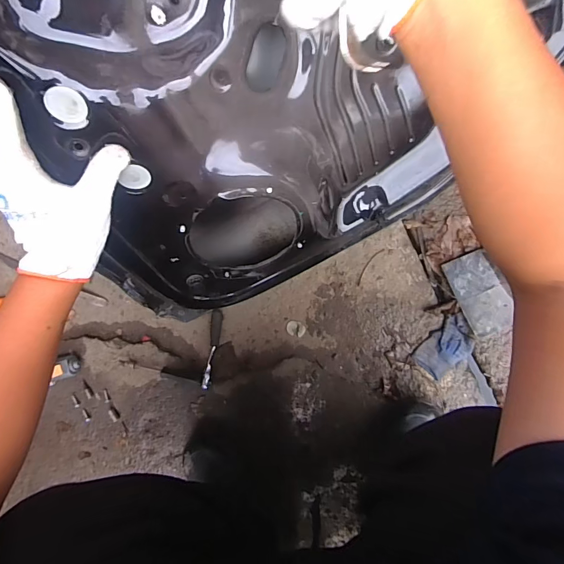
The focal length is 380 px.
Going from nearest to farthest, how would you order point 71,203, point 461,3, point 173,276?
point 461,3 < point 71,203 < point 173,276

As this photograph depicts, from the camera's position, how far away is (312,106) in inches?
16.20

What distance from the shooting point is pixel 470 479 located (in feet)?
0.765

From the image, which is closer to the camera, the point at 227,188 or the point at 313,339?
the point at 227,188

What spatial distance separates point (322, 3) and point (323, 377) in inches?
22.57

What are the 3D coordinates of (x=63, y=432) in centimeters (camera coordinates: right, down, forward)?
(-43.5, 30.1, 75.2)

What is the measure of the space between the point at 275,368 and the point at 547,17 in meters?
0.624

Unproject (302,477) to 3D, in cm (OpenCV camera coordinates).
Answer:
(3.6, 35.2, 68.0)

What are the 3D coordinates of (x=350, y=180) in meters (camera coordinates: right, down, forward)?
(0.090, -0.133, 0.495)

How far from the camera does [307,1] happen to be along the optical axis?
24.7 centimetres

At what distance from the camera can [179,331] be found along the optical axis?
73.8cm

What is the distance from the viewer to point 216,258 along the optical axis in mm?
623

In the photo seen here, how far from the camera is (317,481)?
675mm

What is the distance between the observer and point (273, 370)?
70.7 cm

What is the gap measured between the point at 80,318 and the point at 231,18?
643 millimetres

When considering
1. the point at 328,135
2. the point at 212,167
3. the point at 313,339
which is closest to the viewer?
the point at 212,167

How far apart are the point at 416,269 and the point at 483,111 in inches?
18.18

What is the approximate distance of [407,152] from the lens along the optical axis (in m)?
0.499

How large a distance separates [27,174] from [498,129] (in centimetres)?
35.8

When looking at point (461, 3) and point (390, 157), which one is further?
point (390, 157)

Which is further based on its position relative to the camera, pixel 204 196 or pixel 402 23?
pixel 204 196

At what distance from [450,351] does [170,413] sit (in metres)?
0.533

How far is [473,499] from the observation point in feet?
0.724
